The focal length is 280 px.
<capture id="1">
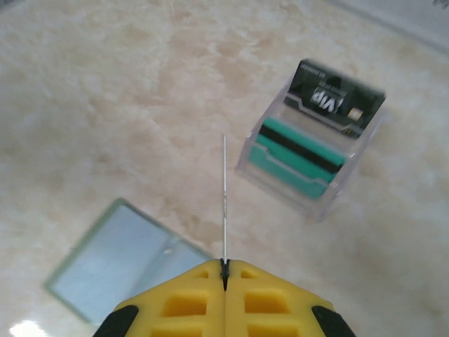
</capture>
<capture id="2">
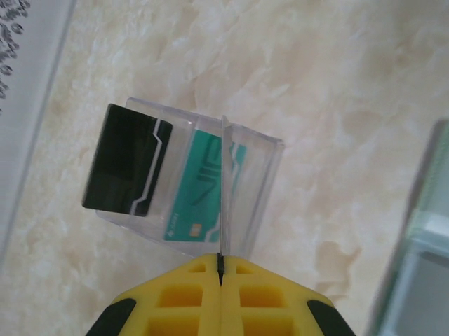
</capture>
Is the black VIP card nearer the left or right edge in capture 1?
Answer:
Right.
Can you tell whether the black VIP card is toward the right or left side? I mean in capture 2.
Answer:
Left.
